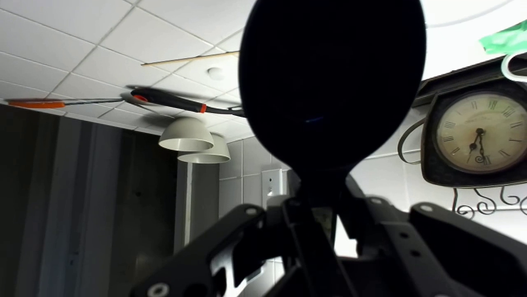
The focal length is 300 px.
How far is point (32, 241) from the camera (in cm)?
217.3
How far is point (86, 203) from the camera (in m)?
1.570
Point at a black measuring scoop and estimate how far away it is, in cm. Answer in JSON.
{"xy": [329, 78], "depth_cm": 16.0}
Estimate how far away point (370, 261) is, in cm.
9.5
